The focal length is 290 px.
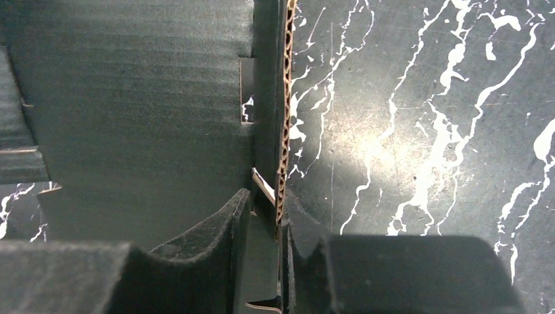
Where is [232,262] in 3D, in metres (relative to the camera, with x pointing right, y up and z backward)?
(-0.017, -0.039, -0.108)

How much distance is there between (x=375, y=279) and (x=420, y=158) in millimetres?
182

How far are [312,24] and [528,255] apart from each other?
0.205 meters

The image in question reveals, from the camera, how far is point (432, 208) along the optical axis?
0.190m

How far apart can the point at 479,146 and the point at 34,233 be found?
35.0 cm

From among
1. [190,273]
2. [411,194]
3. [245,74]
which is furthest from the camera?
[411,194]

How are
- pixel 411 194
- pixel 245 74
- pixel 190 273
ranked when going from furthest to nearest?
1. pixel 411 194
2. pixel 245 74
3. pixel 190 273

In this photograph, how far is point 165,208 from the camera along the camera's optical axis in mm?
189

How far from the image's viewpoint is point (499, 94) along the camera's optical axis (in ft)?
0.605

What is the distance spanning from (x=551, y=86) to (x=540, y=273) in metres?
0.116

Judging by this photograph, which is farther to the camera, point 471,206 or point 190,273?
point 471,206

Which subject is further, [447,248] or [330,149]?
[330,149]

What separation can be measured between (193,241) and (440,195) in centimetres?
16.9

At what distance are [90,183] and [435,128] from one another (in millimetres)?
231

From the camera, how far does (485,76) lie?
186 mm

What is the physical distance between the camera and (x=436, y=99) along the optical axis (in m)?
0.191

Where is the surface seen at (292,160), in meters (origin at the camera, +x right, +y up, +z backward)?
(0.011, -0.003, -0.208)

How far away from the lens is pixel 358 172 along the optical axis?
7.85 inches

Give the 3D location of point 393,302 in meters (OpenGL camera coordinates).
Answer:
(0.012, -0.015, -0.030)

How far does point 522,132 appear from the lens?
182 mm

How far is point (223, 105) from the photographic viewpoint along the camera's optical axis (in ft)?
0.577

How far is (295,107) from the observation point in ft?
0.683
